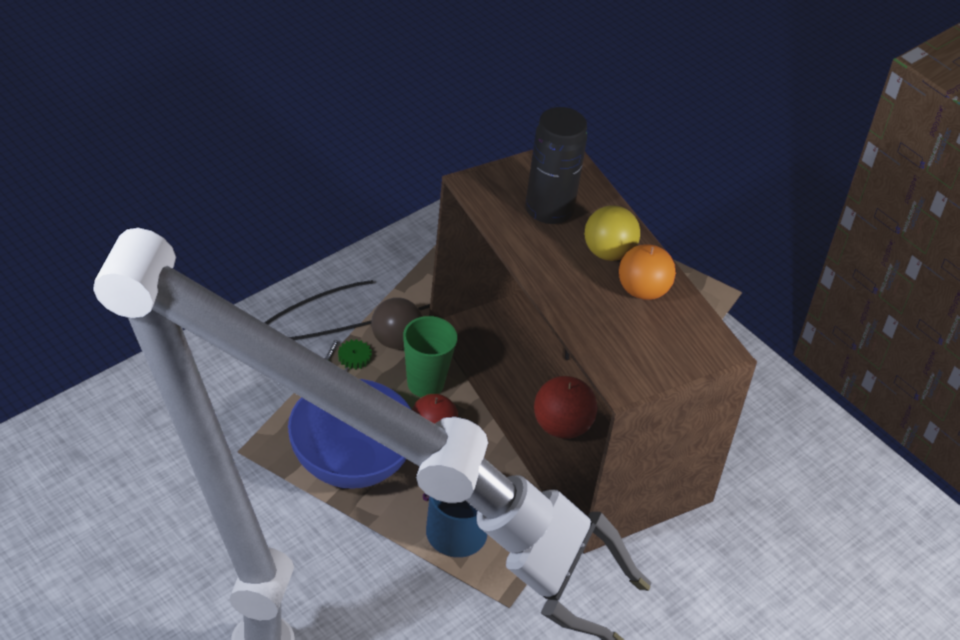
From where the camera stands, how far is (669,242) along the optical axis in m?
3.757

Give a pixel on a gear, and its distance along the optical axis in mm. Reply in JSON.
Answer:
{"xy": [354, 354], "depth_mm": 2240}

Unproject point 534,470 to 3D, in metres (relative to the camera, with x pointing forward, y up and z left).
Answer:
(2.141, -0.193, -0.070)

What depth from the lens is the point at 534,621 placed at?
199.6cm

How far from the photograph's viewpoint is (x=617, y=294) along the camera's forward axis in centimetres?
199.5

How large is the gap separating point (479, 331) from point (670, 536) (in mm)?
403

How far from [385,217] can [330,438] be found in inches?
64.17

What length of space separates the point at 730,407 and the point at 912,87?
3.942 ft

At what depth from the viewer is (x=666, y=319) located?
1974mm

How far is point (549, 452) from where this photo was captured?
2.163 m

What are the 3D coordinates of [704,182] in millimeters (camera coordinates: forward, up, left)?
(3906, 322, -525)

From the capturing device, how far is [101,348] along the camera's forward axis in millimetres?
3399

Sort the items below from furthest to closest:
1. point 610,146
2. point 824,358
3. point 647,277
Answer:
point 610,146 > point 824,358 > point 647,277

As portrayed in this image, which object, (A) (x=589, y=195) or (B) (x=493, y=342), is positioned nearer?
(A) (x=589, y=195)

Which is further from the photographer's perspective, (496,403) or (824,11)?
(824,11)

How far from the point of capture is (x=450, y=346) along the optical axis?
2.187 m

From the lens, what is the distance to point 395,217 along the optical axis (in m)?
3.735

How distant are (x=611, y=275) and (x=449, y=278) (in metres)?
0.310
